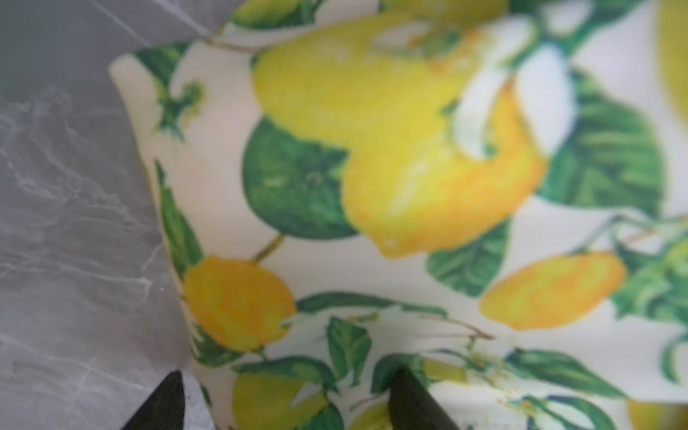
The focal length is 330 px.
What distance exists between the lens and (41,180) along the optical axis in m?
0.078

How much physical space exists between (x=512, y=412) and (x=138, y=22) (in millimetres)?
135

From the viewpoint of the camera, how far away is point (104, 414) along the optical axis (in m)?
0.101

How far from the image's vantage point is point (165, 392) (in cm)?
7.5

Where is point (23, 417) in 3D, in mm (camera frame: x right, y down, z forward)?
(-111, 66, 98)

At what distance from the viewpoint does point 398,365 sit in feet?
0.277

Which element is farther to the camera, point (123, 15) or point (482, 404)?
point (482, 404)

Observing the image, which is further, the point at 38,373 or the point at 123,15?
the point at 38,373

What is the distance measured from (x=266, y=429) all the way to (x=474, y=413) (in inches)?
2.18

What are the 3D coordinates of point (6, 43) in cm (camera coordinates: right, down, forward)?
(-8.7, -4.1, 6.9)

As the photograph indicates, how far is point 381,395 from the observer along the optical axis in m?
0.089

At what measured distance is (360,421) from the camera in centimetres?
8.9

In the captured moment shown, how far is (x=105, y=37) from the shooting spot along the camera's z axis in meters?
0.072

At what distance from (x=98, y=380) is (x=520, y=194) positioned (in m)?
0.128

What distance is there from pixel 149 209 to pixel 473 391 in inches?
3.89

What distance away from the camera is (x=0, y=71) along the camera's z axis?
0.070 metres
